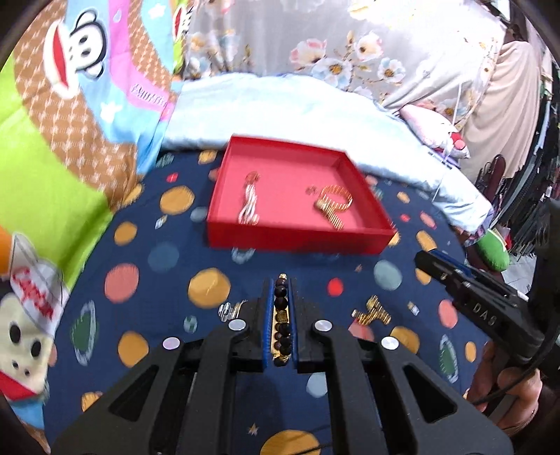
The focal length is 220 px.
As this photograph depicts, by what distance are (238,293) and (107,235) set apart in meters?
0.21

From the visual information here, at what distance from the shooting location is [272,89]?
832 millimetres

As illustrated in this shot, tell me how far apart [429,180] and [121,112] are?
0.79 metres

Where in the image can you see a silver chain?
(248,204)

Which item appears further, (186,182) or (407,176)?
(407,176)

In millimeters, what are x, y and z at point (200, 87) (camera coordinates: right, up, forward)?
(-320, 562, 688)

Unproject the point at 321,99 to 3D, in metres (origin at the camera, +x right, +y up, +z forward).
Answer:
(0.187, 0.581, 0.846)

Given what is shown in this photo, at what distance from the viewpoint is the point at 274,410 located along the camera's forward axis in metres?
0.14

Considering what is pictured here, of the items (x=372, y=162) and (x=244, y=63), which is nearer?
(x=372, y=162)

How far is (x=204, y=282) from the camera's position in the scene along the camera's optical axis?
0.728 feet

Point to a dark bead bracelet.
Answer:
(281, 320)

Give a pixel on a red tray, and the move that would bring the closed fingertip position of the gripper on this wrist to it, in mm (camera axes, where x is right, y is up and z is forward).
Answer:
(297,241), offset (21, 18, 126)

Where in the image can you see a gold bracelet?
(334,203)

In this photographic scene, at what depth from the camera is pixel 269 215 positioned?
314 millimetres

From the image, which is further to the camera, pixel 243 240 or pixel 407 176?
pixel 407 176

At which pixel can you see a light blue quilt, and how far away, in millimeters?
(297,108), 656 millimeters

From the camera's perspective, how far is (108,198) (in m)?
0.25

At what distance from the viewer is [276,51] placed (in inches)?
32.86

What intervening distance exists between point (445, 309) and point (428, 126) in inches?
39.64

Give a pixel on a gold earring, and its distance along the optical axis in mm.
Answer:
(371, 311), 231 mm

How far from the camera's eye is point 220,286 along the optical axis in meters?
0.22

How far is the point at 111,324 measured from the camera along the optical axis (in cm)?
15.7

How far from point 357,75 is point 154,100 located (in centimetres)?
104.3
